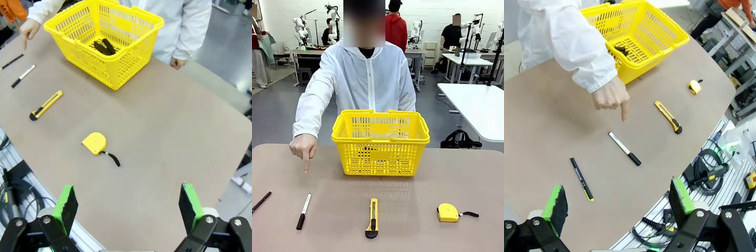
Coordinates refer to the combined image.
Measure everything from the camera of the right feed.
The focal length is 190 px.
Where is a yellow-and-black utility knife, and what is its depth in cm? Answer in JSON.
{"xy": [668, 116], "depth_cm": 66.0}
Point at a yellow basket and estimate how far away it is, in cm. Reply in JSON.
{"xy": [639, 34], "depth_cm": 73.2}
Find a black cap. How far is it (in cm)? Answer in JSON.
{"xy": [634, 159], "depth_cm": 56.4}
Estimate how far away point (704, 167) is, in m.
0.80
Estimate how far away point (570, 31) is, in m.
0.39
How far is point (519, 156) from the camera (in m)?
0.48
